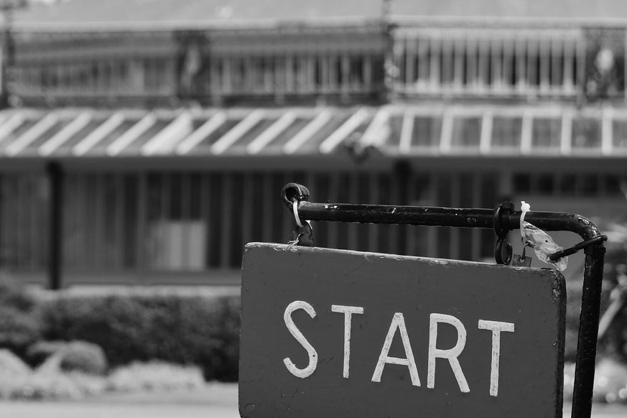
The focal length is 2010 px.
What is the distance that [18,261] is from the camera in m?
34.1

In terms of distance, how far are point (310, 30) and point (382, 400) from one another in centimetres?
2914

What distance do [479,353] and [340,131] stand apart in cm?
2687

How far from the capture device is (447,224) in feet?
16.8

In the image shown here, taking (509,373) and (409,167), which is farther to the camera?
(409,167)

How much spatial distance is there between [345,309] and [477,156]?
997 inches

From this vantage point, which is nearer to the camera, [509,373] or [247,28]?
[509,373]

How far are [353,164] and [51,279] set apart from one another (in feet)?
17.0

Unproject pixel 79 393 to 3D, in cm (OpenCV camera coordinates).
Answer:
(-302, 238, 2592)

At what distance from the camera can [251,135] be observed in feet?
106

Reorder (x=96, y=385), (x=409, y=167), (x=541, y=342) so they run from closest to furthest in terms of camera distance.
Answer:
1. (x=541, y=342)
2. (x=96, y=385)
3. (x=409, y=167)

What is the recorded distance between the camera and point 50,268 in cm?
3209

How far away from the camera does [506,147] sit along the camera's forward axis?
101ft

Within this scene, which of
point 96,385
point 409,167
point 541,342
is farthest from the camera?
point 409,167

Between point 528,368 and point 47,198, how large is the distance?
29.5 metres

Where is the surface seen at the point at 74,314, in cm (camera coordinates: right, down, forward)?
(-331, 147, 2784)

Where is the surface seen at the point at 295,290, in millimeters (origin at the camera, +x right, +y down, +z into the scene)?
(-46, 210, 5182)

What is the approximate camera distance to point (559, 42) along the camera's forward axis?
33.8 m

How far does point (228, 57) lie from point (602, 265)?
29.9 meters

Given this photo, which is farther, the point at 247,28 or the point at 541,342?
the point at 247,28

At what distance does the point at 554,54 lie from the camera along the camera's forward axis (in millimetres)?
33870

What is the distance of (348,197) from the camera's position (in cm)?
3275

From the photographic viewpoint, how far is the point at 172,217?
33433 mm
